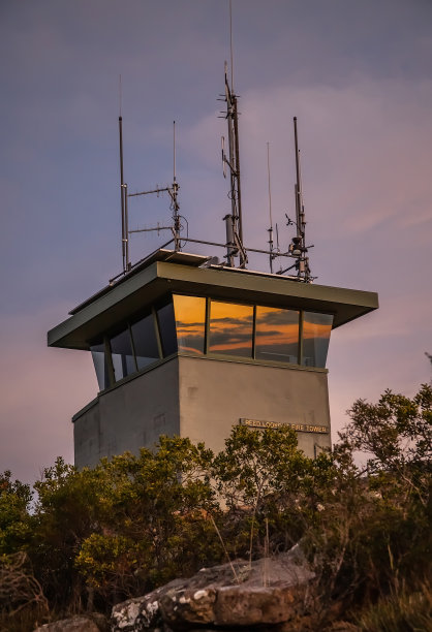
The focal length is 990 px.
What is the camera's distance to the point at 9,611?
19453 millimetres

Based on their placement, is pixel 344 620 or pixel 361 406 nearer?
pixel 344 620

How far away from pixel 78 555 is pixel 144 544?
1930mm

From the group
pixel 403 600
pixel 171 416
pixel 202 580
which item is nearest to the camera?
pixel 403 600

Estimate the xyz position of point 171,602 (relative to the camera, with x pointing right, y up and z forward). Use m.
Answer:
(-0.69, -4.39, 15.15)

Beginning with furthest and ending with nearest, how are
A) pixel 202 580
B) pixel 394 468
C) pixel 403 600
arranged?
1. pixel 394 468
2. pixel 202 580
3. pixel 403 600

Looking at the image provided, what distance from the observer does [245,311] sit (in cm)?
2692

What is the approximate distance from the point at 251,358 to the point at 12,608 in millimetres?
9725

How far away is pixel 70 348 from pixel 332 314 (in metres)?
8.29

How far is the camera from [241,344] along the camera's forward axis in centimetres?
2677

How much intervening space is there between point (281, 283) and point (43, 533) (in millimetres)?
10019

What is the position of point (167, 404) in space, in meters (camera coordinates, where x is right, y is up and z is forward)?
(-1.25, -2.30, 25.73)

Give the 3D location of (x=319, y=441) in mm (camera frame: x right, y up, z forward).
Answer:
(2862, -3461, 27297)

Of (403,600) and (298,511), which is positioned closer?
(403,600)

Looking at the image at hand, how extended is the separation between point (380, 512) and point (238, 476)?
21.6 feet

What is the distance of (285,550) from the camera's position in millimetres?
17594

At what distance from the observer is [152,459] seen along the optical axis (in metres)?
20.8

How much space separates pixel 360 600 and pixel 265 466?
522 cm

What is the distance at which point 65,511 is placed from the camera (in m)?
20.7

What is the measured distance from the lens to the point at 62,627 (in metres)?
17.8

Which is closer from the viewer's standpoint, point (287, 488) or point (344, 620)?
point (344, 620)

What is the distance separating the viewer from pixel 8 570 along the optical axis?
19.6 m

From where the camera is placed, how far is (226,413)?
2597cm
